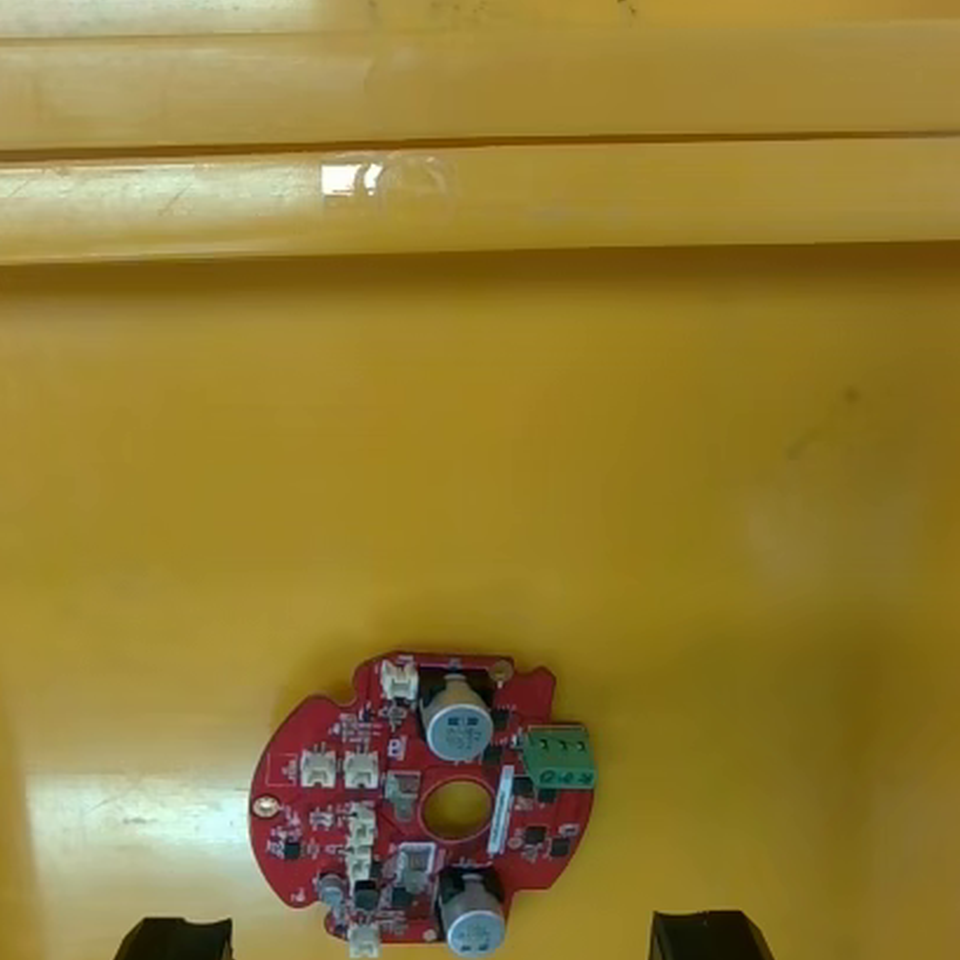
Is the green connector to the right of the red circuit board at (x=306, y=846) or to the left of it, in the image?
Right
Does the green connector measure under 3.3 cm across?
Yep
